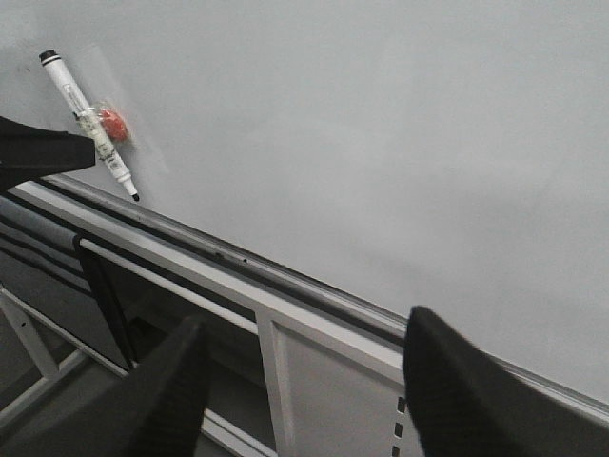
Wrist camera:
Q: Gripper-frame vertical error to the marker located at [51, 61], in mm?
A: 56 up
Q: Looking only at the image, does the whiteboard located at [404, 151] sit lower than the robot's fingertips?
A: no
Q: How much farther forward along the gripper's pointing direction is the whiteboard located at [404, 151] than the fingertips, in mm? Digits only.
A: 157
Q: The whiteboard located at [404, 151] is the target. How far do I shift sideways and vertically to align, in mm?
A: 55 right; 15 up
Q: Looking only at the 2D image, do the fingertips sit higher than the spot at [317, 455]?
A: yes
